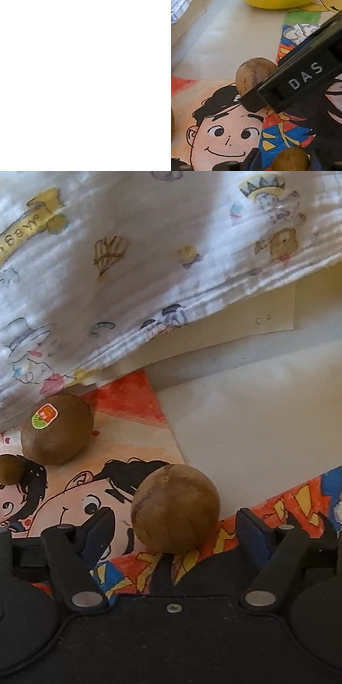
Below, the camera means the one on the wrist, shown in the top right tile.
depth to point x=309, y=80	11 cm
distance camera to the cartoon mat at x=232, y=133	20 cm
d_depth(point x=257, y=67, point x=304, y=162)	6 cm
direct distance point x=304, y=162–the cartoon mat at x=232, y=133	8 cm
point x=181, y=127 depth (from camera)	22 cm
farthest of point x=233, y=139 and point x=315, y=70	point x=233, y=139
